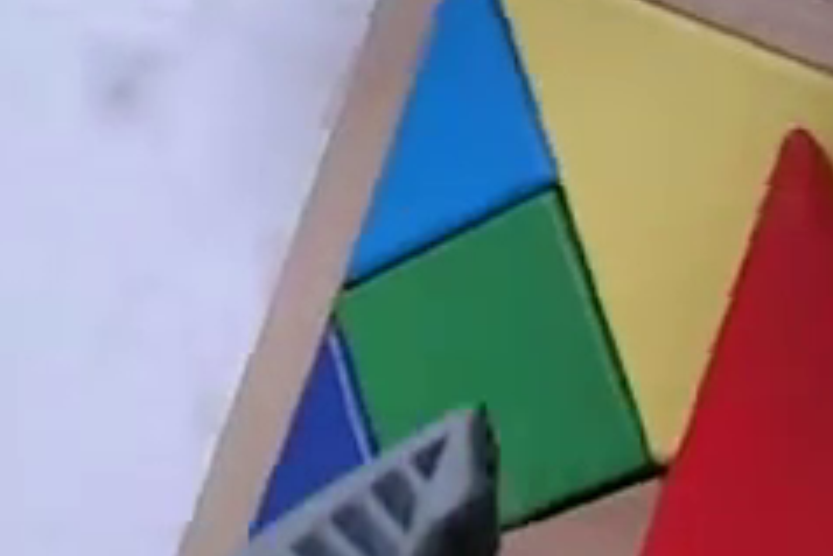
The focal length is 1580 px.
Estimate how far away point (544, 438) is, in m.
0.192
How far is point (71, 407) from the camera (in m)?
0.240
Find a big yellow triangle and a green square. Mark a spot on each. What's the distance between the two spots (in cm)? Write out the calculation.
Big yellow triangle: pixel (666, 113), depth ≈ 19.0 cm
Green square: pixel (488, 323), depth ≈ 19.7 cm
Gap in the image plane ≈ 3.4 cm
Depth gap = 19.7 - 19.0 = 0.7 cm
Total distance = √(gap in the image plane² + depth gap²) = √(3.4² + 0.7²) = 3.5 cm
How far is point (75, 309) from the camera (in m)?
0.242
